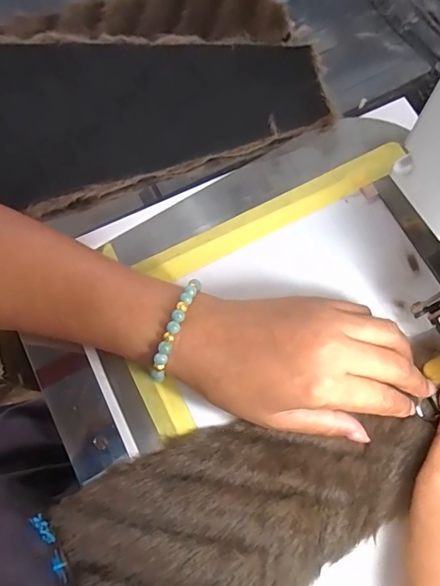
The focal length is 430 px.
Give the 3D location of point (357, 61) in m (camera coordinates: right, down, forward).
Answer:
(0.116, -0.194, 0.371)

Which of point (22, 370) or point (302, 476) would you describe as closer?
point (302, 476)

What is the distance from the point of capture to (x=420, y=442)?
263 mm

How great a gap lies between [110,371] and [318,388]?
14.1 centimetres

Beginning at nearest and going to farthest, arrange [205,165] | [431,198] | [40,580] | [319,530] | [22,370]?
1. [431,198]
2. [40,580]
3. [319,530]
4. [205,165]
5. [22,370]

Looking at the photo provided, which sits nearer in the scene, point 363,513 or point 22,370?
point 363,513

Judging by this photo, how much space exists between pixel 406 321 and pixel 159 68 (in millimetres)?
257

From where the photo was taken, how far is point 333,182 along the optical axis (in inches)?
13.29

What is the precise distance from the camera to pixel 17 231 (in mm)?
274

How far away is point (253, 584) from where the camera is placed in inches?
9.35

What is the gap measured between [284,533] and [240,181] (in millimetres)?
247

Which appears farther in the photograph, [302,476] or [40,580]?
[302,476]

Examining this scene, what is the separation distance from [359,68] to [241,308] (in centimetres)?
25.2

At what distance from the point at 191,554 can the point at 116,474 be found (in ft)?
0.21

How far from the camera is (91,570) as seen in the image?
0.25 metres

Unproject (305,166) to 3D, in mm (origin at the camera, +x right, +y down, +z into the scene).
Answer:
(68, -98, 341)

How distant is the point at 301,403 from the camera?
22.7 centimetres

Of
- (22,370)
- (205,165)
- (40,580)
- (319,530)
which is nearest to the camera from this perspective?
(40,580)

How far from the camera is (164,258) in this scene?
1.043 ft

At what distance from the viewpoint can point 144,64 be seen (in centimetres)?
32.5

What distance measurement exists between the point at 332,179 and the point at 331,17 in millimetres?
164

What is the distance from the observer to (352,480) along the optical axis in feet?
0.83

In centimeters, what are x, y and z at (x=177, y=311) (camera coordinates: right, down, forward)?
(-2.4, 1.1, 24.7)
